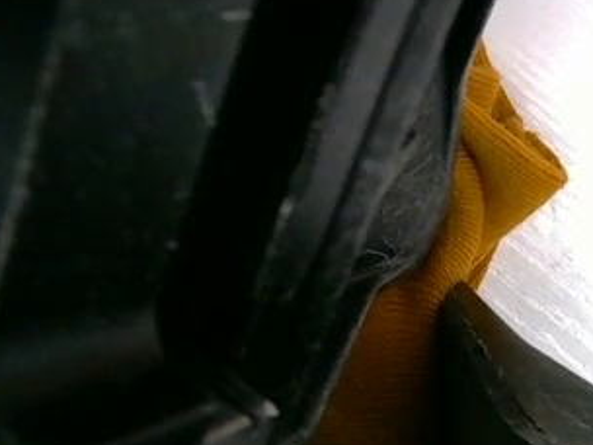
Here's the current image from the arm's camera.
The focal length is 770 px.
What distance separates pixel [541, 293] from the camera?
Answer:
156 millimetres.
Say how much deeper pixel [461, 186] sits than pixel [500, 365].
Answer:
27 millimetres.
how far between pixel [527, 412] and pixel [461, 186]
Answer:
50 millimetres.
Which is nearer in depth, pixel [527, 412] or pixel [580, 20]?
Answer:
Pixel [527, 412].
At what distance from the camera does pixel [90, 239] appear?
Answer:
42 millimetres.
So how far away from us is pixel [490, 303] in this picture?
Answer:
158 millimetres.
